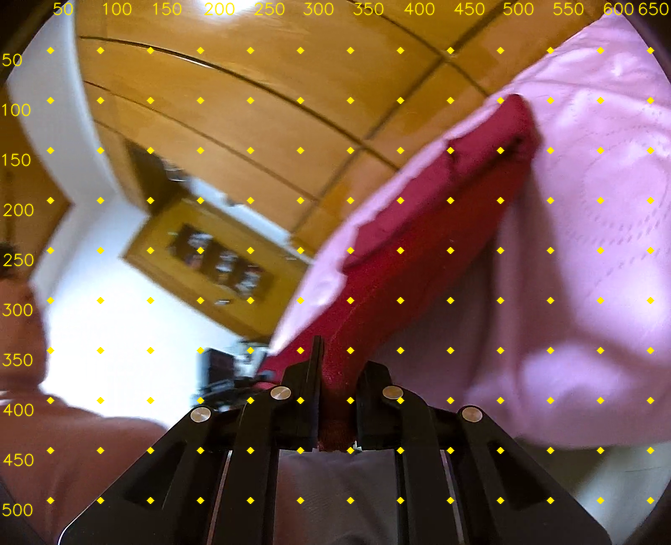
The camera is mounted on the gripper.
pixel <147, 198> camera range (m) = 1.81
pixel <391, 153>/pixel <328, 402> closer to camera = pixel <328, 402>
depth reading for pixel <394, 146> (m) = 0.66
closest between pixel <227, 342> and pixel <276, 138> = pixel <276, 138>
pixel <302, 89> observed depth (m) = 0.59
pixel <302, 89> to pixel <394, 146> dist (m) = 0.32
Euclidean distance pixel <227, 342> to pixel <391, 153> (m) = 2.12
